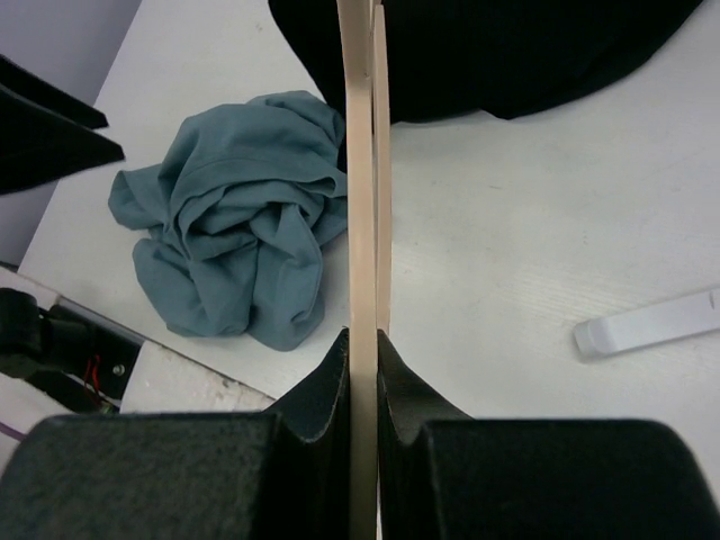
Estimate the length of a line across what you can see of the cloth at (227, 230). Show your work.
Real size ≈ 22.8 cm
Opposite edges: (227, 105), (227, 334)
Size in pixels = 334 - 105 = 229 px
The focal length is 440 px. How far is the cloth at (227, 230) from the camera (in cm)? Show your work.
Depth = focal length × real size / size in pixels = 440 × 22.8 / 229 = 43.8 cm
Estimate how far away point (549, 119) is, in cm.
43.2
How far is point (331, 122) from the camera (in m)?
0.461
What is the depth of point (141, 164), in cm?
65.6
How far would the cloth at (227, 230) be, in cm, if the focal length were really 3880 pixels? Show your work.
Depth = focal length × real size / size in pixels = 3880 × 22.8 / 229 = 386.3 cm
